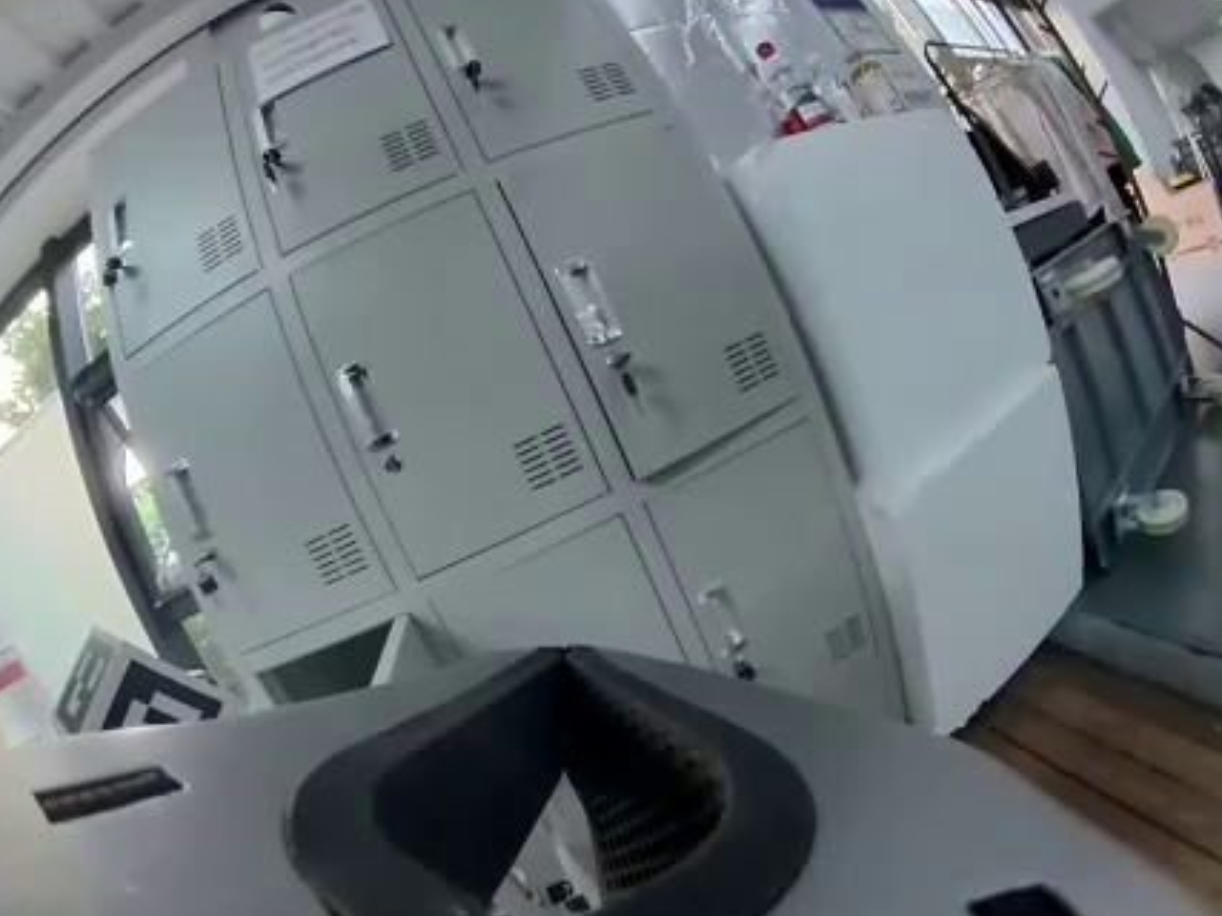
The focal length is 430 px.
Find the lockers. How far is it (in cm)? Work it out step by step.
Pixel: (499, 387)
Opposite edges: (377, 417), (543, 339)
Span in pixels = √((543 − 377)² + (417 − 339)²) = 183 px
Real span ≈ 22.1 cm
Distance from the camera = focal length × real span / span in pixels = 430 × 22.1 / 183 = 51.9 cm
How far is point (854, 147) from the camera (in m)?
0.503
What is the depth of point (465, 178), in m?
0.499
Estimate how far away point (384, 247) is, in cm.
48.9
